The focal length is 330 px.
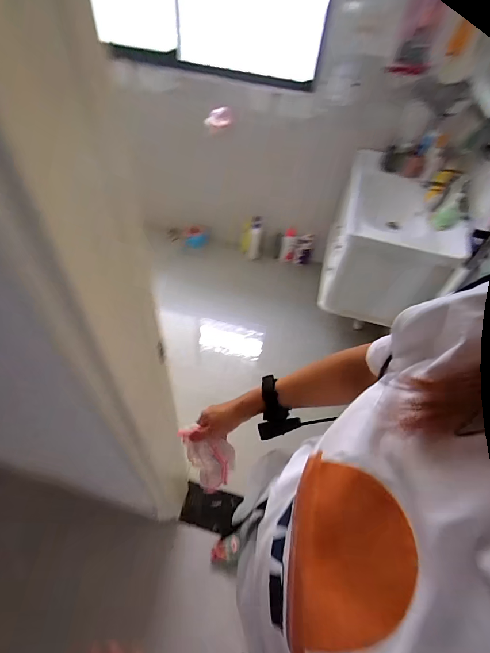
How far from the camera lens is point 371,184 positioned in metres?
1.755

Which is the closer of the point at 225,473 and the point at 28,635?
the point at 225,473

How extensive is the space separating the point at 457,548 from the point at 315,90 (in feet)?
6.668

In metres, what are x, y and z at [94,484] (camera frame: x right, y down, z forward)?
(-0.596, 0.626, 1.296)

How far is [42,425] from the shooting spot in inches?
49.55

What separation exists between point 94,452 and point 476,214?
185.5cm

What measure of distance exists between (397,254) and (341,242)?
34.2 centimetres

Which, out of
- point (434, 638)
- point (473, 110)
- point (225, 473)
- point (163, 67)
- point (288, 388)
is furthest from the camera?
point (163, 67)

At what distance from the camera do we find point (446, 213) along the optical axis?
1396 mm

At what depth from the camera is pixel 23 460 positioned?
4.057 ft

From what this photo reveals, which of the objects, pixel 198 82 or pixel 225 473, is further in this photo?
pixel 198 82

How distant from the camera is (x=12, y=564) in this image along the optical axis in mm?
1138

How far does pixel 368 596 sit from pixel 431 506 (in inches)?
2.71

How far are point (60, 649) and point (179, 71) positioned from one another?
2469mm

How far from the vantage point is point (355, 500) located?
23.7cm

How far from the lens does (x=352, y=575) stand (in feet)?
0.695

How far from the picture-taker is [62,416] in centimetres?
130.2

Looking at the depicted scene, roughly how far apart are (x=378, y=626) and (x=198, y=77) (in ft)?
7.076

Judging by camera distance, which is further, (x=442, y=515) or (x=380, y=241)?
(x=380, y=241)

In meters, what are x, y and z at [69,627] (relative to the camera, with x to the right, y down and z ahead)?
(-0.579, 0.995, 1.084)

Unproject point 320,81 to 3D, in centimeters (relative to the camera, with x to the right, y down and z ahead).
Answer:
(39.6, -128.5, 171.9)

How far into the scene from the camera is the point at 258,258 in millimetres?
2420

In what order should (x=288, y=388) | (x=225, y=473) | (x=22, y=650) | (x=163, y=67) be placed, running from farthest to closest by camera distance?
(x=163, y=67)
(x=22, y=650)
(x=225, y=473)
(x=288, y=388)
